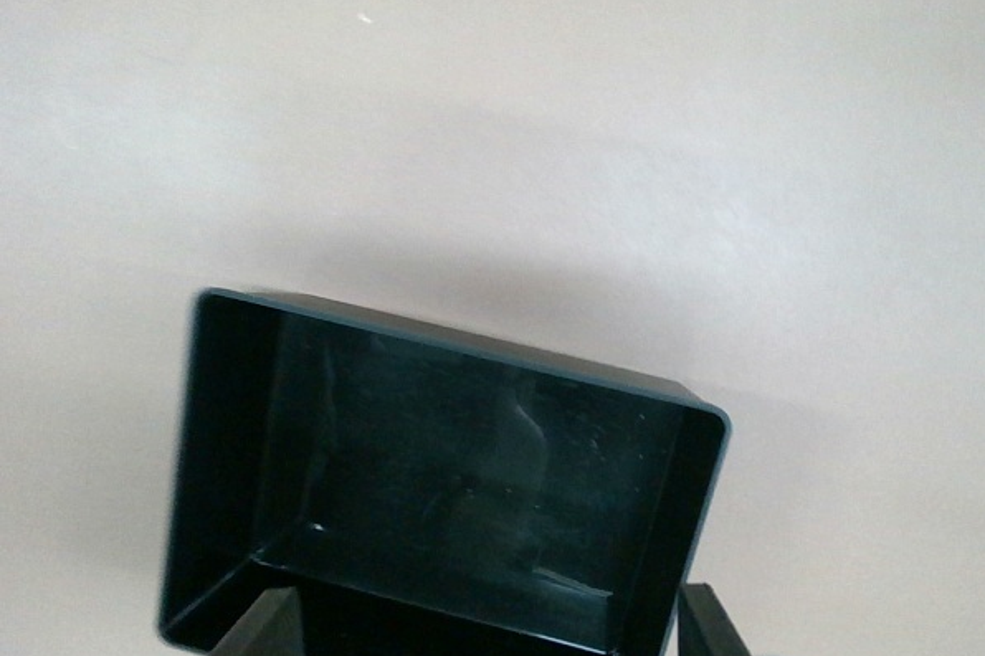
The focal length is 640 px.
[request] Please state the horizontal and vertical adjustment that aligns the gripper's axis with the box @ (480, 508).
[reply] Left: 0.025 m, down: 0.079 m.
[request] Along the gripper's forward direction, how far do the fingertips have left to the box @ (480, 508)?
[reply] 0.291 m.
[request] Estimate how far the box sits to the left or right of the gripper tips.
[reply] Left: 0.025 m.
